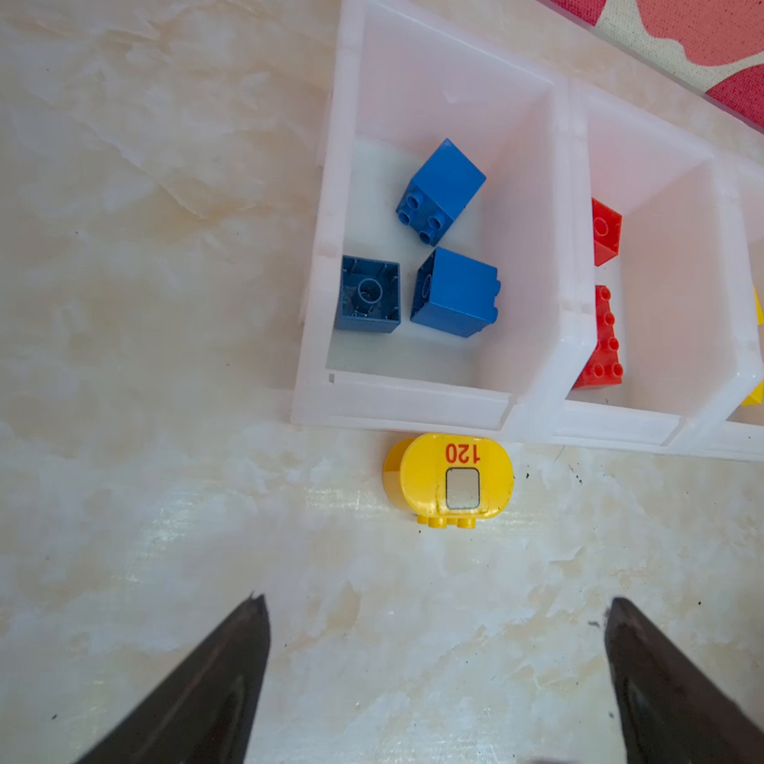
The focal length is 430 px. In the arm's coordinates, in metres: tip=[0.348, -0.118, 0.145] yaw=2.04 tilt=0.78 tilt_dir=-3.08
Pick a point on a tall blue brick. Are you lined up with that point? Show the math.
Tall blue brick: at (367, 311)
Where the gripper would land if it went straight down: (333, 545)
Gap right in the image ≈ 0.008 m
Gap up in the image ≈ 0.111 m
Image right, in the arm's axes = (cos(yaw), sin(yaw)) = (cos(2.04), sin(2.04)) = (-0.452, 0.892)
Image up, in the arm's axes = (-sin(yaw), cos(yaw)) = (-0.892, -0.452)
Move = gap right * image right + gap up * image up = 0.008 * (-0.452, 0.892) + 0.111 * (-0.892, -0.452) = (-0.103, -0.043) m
New position = tip + move = (0.348, -0.118) + (-0.103, -0.043) = (0.245, -0.161) m
Distance to move = sqrt((-0.103)^2 + (-0.043)^2) = 0.112 m
Lined up (within 0.02 m)? 0.112 >= 0.02, so no
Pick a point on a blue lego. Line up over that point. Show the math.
Blue lego: at (447, 181)
Where the gripper would land if it went straight down: (333, 545)
Gap right in the image ≈ 0.048 m
Gap up in the image ≈ 0.183 m
Image right, in the arm's axes = (cos(yaw), sin(yaw)) = (cos(2.04), sin(2.04)) = (-0.452, 0.892)
Image up, in the arm's axes = (-sin(yaw), cos(yaw)) = (-0.892, -0.452)
Move = gap right * image right + gap up * image up = 0.048 * (-0.452, 0.892) + 0.183 * (-0.892, -0.452) = (-0.185, -0.040) m
New position = tip + move = (0.348, -0.118) + (-0.185, -0.040) = (0.163, -0.158) m
Distance to move = sqrt((-0.185)^2 + (-0.040)^2) = 0.189 m
Lined up to begin with (within 0.02 m)? 0.189 >= 0.02, so no
